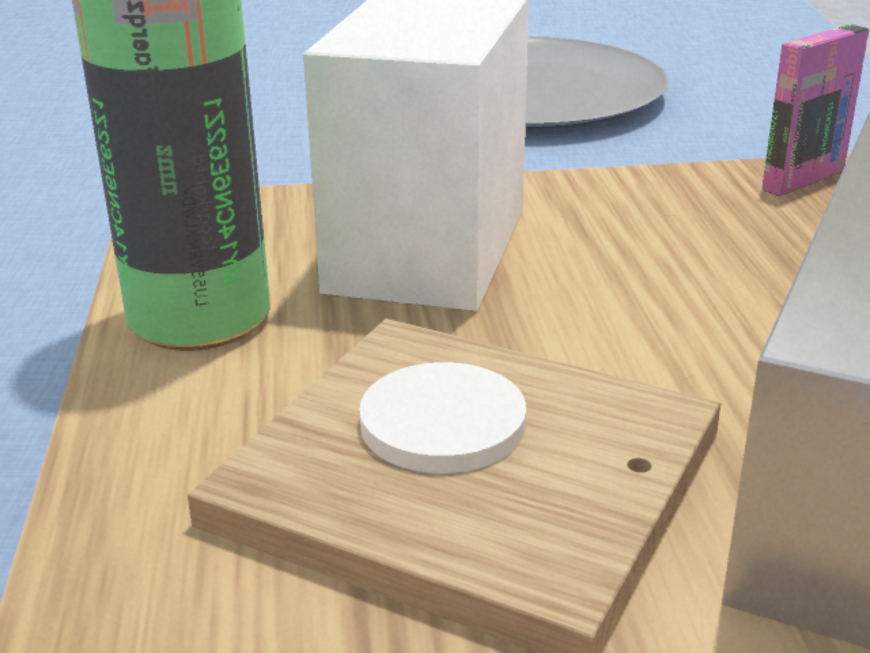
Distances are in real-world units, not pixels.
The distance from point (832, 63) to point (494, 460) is 28.2 cm.
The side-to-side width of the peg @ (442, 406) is 5.0 cm.
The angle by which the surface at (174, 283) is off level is 90°.
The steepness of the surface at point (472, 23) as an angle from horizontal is 0°.
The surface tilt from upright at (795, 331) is 90°.
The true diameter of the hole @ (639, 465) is 0.7 cm.
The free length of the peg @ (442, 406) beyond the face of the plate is 0.6 cm.
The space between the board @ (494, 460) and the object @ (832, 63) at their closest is 19.4 cm.
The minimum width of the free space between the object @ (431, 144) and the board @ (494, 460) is 3.1 cm.
